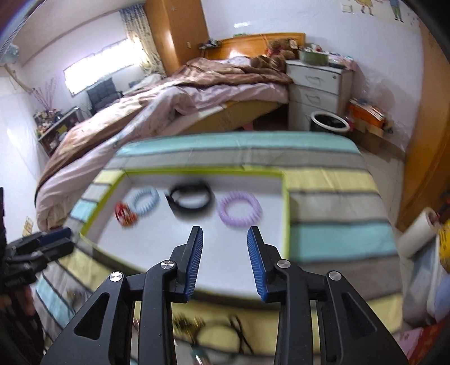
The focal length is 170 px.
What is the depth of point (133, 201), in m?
0.26
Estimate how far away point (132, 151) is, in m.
0.40
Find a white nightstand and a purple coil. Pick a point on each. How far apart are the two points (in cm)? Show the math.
White nightstand: at (319, 88), depth: about 84.3 cm
Purple coil: at (235, 195), depth: about 23.1 cm
Gap across the image: about 88.4 cm
Depth gap = 84.3 - 23.1 = 61.2 cm
Straight-line distance = sqrt(gap across the image^2 + depth gap^2) = sqrt(88.4^2 + 61.2^2) = 107.5 cm
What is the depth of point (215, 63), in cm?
153.5
